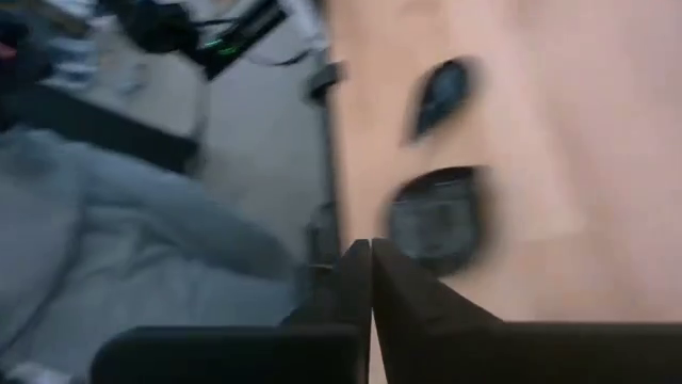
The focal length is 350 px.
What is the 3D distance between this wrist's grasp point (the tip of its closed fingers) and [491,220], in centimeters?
18.8

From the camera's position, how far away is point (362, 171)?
0.356 m

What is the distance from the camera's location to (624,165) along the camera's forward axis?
0.221 meters

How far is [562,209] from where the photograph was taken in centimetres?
23.7

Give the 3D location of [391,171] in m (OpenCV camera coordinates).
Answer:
(0.051, -0.023, 0.335)

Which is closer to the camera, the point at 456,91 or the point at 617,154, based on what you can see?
the point at 617,154

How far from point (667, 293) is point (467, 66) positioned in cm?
21.9

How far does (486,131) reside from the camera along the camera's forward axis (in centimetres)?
28.5

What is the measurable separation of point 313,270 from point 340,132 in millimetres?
166

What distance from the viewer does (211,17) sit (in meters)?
0.600

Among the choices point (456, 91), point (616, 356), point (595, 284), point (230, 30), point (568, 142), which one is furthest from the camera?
point (230, 30)

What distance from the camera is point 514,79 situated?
281mm

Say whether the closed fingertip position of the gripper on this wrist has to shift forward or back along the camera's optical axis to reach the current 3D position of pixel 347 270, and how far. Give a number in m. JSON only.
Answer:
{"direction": "back", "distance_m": 0.029}

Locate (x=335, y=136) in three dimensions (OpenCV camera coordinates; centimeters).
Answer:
(-0.4, -6.7, 39.5)

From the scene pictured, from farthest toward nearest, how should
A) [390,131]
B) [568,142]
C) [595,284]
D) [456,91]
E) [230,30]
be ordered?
[230,30] → [390,131] → [456,91] → [568,142] → [595,284]

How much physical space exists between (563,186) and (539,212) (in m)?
0.024

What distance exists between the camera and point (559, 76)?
10.24 inches

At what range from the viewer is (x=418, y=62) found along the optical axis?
34.8 centimetres

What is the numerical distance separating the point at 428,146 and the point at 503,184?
0.075m

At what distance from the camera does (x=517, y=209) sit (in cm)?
25.5

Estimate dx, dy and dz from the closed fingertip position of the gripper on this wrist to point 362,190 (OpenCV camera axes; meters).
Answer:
(0.014, -0.023, 0.241)

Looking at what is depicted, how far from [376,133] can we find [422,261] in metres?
0.150

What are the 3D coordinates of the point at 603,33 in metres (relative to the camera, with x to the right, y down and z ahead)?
(0.192, -0.117, 0.249)

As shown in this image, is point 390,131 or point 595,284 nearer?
point 595,284

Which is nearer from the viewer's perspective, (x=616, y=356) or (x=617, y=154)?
(x=616, y=356)

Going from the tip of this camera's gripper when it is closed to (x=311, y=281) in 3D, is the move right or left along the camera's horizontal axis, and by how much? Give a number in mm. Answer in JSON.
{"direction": "left", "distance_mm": 34}

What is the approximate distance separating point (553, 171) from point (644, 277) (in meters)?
0.083
